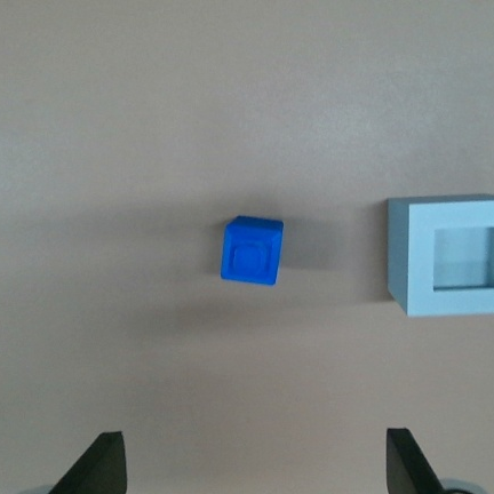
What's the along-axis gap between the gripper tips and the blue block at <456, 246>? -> around 207 millimetres
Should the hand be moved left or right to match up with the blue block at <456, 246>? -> right
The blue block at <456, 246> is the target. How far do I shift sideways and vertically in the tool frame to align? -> 145 millimetres to the right, 51 millimetres up
